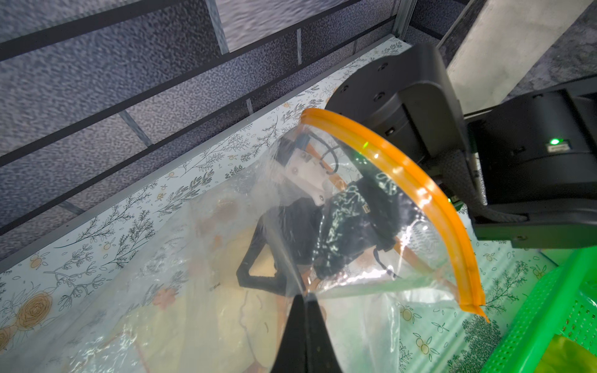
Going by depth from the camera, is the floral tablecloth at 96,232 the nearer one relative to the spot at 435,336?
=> No
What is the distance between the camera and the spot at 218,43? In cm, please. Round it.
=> 35
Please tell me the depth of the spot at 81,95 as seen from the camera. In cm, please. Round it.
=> 27
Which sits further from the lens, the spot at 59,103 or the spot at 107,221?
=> spot at 107,221
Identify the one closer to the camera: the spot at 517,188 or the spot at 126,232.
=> spot at 517,188
